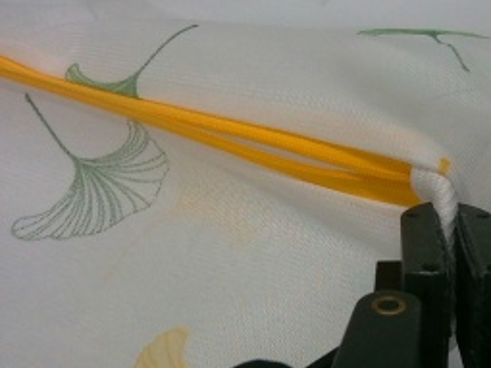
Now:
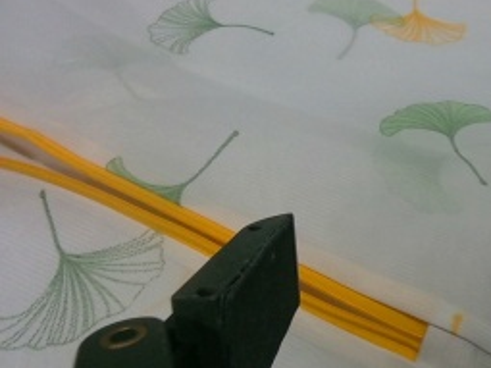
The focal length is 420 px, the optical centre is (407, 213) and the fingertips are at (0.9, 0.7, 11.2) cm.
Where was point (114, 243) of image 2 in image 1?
[119, 145]
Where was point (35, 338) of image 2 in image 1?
[59, 230]
